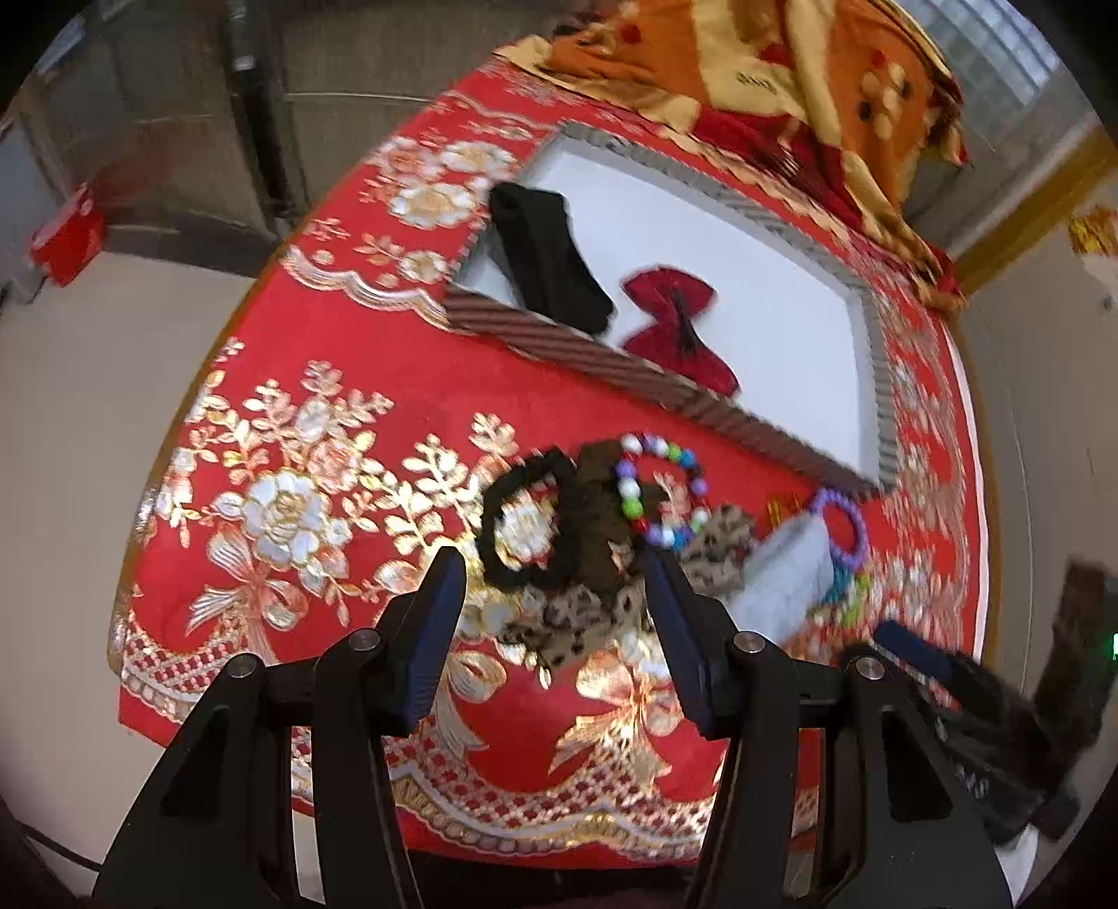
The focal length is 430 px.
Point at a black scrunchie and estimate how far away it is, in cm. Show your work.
Location: (553, 462)
Edges: (524, 586), (532, 456)
Span in the image = √((532 - 524)² + (586 - 456)²) = 130 px
Physical span ≈ 6.3 cm
Distance from the camera = focal length × physical span / span in the image = 430 × 6.3 / 130 = 20.8 cm
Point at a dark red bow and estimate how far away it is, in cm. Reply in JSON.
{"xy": [669, 295], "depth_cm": 26.2}
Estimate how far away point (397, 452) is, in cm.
21.3
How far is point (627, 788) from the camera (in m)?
0.18
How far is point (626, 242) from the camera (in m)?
0.29
